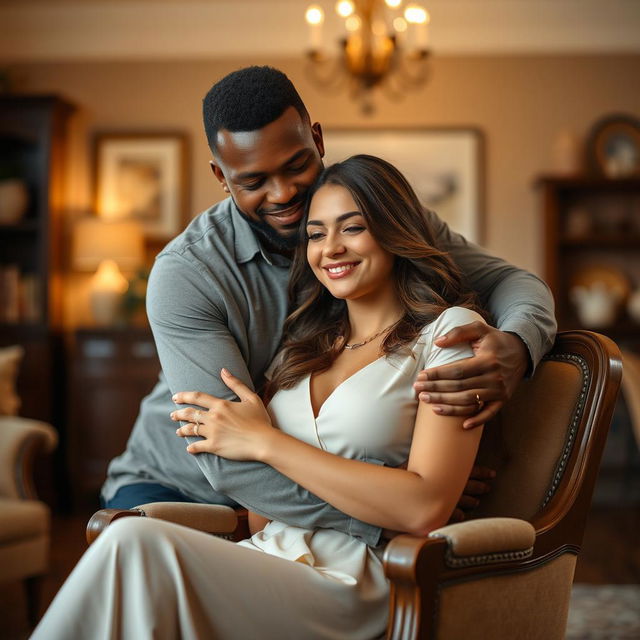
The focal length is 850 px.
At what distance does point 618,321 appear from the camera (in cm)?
532

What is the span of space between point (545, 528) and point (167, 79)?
183 inches

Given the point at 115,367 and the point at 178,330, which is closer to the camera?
the point at 178,330

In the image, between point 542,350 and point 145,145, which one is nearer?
point 542,350

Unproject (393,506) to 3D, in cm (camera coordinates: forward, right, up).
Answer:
(149, 13, -32)

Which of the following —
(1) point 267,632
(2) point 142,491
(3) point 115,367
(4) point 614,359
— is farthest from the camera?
(3) point 115,367

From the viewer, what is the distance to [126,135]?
554cm

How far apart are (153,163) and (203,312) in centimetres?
395

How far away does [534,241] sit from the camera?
5.45 m

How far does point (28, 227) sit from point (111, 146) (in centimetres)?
76

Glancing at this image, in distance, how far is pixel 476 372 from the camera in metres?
1.53

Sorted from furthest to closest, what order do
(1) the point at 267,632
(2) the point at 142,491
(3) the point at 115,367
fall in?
(3) the point at 115,367, (2) the point at 142,491, (1) the point at 267,632

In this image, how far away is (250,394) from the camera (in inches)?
66.0

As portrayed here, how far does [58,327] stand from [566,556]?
14.3 ft

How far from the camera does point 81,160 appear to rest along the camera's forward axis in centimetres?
562

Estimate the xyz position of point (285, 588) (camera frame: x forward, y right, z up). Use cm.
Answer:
(145, -6, -46)

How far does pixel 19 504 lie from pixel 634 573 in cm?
261

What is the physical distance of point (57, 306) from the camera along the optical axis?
17.7ft

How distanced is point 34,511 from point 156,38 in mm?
3492

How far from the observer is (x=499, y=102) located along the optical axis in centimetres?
543

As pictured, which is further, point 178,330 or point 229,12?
point 229,12

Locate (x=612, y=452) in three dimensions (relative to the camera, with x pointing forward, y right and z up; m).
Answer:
(5.20, 1.78, -0.81)

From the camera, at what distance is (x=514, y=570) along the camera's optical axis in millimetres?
1504
